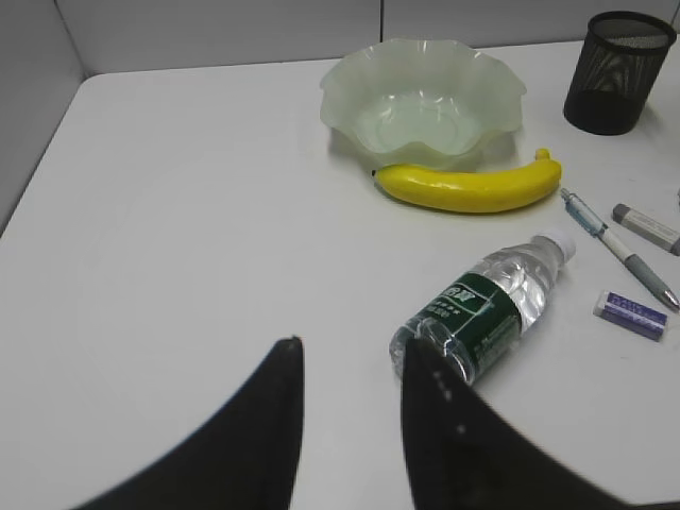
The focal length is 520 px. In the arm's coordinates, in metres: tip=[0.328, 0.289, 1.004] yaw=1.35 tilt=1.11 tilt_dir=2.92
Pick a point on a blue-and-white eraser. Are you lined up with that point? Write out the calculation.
Blue-and-white eraser: at (614, 308)
Where the gripper would land if lowered vertically: below the image
Gap right in the image ≈ 0.202 m
Gap up in the image ≈ 0.173 m
Image right, in the arm's axes = (cos(yaw), sin(yaw)) = (cos(1.35), sin(1.35)) = (0.219, 0.976)
Image up, in the arm's axes = (-sin(yaw), cos(yaw)) = (-0.976, 0.219)
Move = gap right × image right + gap up × image up = 0.202 × (0.219, 0.976) + 0.173 × (-0.976, 0.219) = (-0.125, 0.235) m
Target = tip + move = (0.328, 0.289) + (-0.125, 0.235) = (0.203, 0.524) m
Distance to move = √((-0.125)² + 0.235²) = 0.266 m
Lined up (within 0.02 m)? 0.266 ≥ 0.02, so no
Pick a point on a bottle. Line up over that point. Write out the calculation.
Bottle: at (482, 312)
Where the gripper would land if lowered vertically: below the image
Gap right in the image ≈ 0.089 m
Gap up in the image ≈ 0.141 m
Image right, in the arm's axes = (cos(yaw), sin(yaw)) = (cos(1.35), sin(1.35)) = (0.219, 0.976)
Image up, in the arm's axes = (-sin(yaw), cos(yaw)) = (-0.976, 0.219)
Move = gap right × image right + gap up × image up = 0.089 × (0.219, 0.976) + 0.141 × (-0.976, 0.219) = (-0.118, 0.118) m
Target = tip + move = (0.328, 0.289) + (-0.118, 0.118) = (0.210, 0.407) m
Distance to move = √((-0.118)² + 0.118²) = 0.167 m
Lined up before moving (within 0.02 m)? 0.167 ≥ 0.02, so no
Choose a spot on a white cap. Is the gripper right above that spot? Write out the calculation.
White cap: at (556, 234)
Where the gripper would land if lowered vertically: below the image
Gap right in the image ≈ 0.169 m
Gap up in the image ≈ 0.233 m
Image right, in the arm's axes = (cos(yaw), sin(yaw)) = (cos(1.35), sin(1.35)) = (0.219, 0.976)
Image up, in the arm's axes = (-sin(yaw), cos(yaw)) = (-0.976, 0.219)
Move = gap right × image right + gap up × image up = 0.169 × (0.219, 0.976) + 0.233 × (-0.976, 0.219) = (-0.190, 0.216) m
Target = tip + move = (0.328, 0.289) + (-0.190, 0.216) = (0.138, 0.505) m
Distance to move = √((-0.190)² + 0.216²) = 0.288 m
Lined up (within 0.02 m)? 0.288 ≥ 0.02, so no
